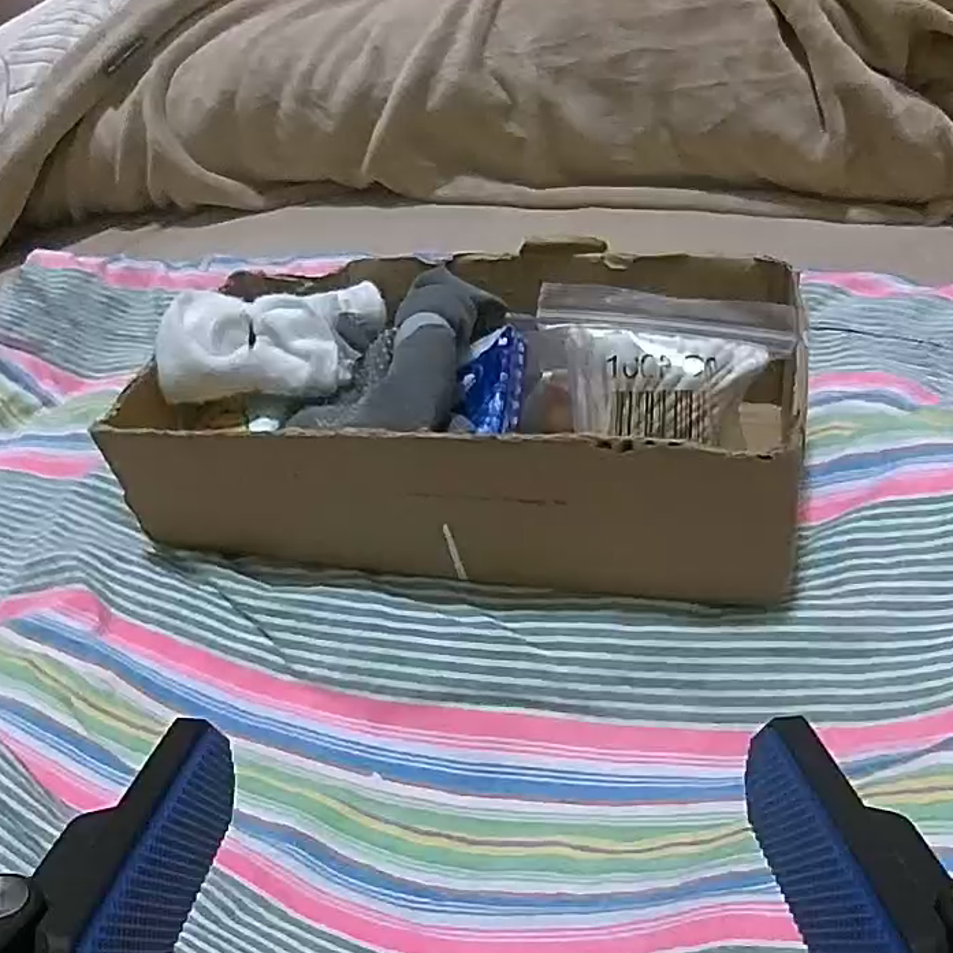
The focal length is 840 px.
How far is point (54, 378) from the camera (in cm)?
49.5
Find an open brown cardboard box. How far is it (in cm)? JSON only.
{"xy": [462, 510], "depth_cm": 27.2}
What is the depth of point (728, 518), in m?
0.243
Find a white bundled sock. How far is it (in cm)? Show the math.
Location: (257, 346)
Opposite edges: (267, 297), (271, 399)
Apparent size = sqrt((271 - 267)^2 + (399 - 297)^2) = 102 px
Physical size: about 4.3 cm
Distance from the camera = focal length * physical size / apparent size = 840 * 4.3 / 102 = 35.4 cm
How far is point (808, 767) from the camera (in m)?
0.100
